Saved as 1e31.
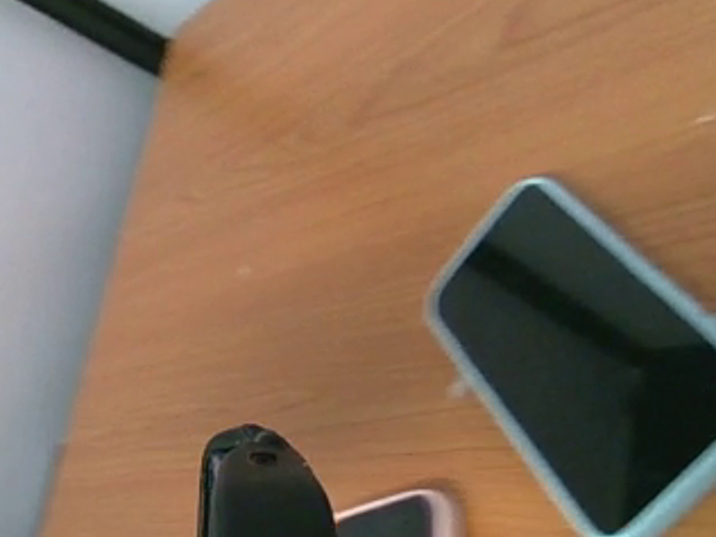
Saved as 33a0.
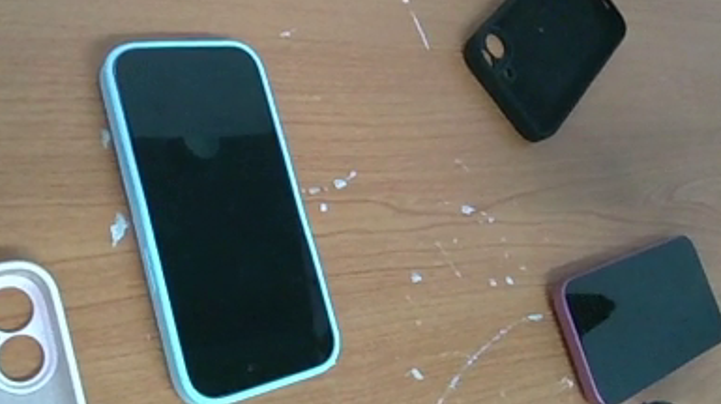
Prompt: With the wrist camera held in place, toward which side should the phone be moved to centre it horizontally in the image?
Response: right

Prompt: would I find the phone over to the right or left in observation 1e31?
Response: right

